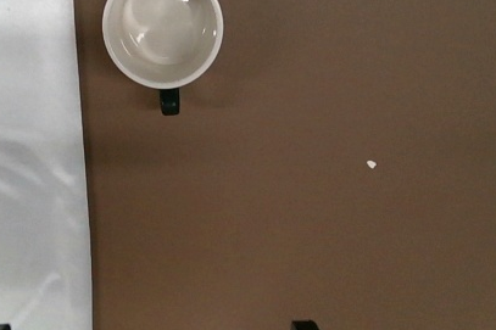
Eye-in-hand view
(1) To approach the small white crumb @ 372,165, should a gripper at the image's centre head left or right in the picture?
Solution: right
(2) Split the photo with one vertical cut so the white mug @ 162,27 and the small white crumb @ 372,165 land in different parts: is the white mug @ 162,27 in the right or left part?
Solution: left
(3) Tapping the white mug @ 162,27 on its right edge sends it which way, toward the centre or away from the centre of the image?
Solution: away from the centre
